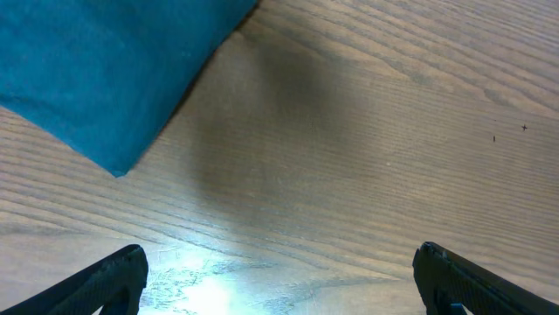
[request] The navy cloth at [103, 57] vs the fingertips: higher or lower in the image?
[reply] higher
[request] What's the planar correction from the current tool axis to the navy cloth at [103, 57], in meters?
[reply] left by 0.105 m and up by 0.052 m
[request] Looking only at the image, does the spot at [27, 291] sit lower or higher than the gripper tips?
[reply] lower
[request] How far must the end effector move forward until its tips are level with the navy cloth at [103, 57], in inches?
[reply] 4.1 in
